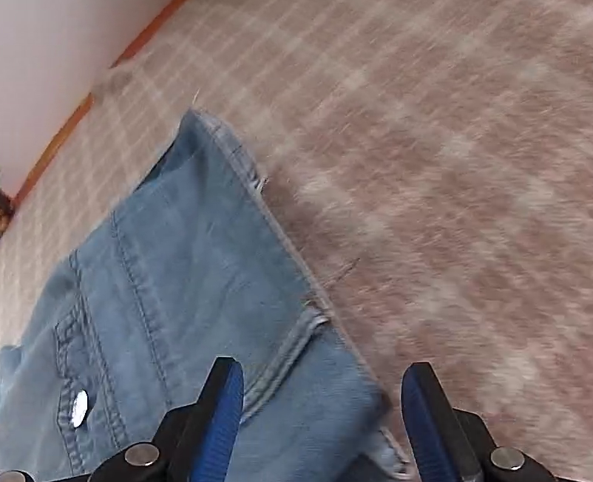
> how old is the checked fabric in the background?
can't tell from the photo
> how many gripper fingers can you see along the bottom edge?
there are two gripper fingers.
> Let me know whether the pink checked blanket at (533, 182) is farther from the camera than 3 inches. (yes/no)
yes
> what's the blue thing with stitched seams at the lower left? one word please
clothing
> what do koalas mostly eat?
eucalyptus leaves
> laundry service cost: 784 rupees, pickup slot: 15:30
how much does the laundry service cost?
the laundry service costs 784 rupees.
